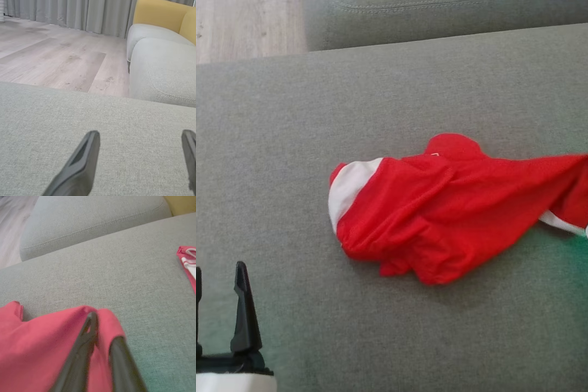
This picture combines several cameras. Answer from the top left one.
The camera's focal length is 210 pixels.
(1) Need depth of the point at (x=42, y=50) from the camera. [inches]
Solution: roughly 83.8in
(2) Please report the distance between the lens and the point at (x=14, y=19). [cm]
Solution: roughly 346.4cm
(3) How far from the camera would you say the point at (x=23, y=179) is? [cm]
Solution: roughly 21.0cm
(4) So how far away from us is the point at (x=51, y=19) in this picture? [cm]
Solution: roughly 366.0cm
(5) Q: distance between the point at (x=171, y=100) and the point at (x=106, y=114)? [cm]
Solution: roughly 31.6cm
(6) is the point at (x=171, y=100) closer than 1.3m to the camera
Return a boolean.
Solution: true
